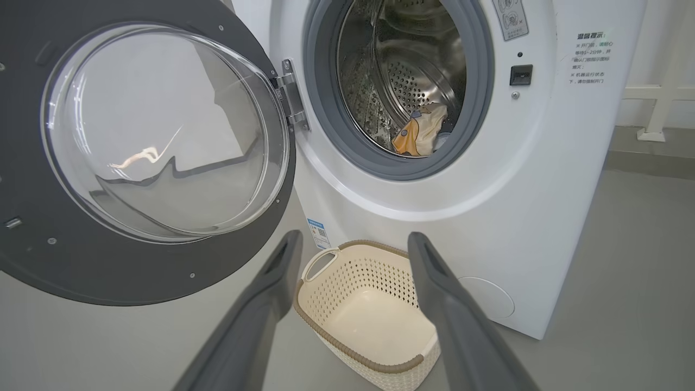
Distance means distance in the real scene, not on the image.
Operator: Quick check: how far is point (x=577, y=279) from point (x=124, y=328)? No need to be exact. Reply in plain English.
Robot: As the crow flies, point (x=577, y=279) to point (x=124, y=328) is 107cm.
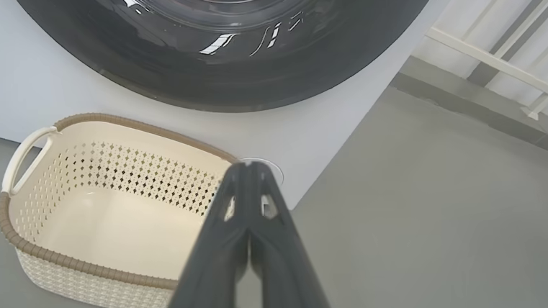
Operator: Quick check: how far is point (x=96, y=220) from point (x=371, y=171)? No need to be exact. Reply in plain English.
Robot: As the crow flies, point (x=96, y=220) to point (x=371, y=171) is 62cm.
